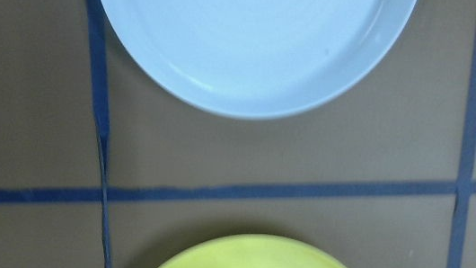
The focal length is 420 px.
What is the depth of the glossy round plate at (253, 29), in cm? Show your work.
True span ≈ 16.9 cm
Edge pixels: (114, 28), (401, 28)
Span in the image = 401 - 114 = 287 px
Distance from the camera = focal length · true span / span in the image = 420 · 16.9 / 287 = 24.7 cm
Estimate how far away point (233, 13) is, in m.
0.252
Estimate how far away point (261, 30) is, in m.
0.254
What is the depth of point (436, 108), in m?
0.266
